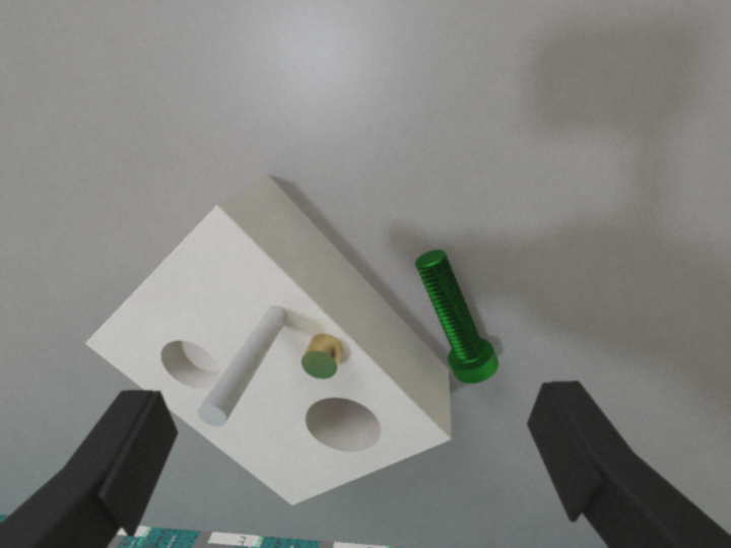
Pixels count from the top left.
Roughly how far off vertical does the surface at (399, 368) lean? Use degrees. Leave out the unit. 0
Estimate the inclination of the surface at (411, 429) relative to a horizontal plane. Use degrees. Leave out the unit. 0
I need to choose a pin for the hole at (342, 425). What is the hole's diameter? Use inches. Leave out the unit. 2
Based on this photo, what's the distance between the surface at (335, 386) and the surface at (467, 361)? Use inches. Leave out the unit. 3
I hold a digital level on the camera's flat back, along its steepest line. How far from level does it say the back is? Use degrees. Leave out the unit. 30
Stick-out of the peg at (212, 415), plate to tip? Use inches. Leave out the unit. 3
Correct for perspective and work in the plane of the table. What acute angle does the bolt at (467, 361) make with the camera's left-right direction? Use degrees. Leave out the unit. 65
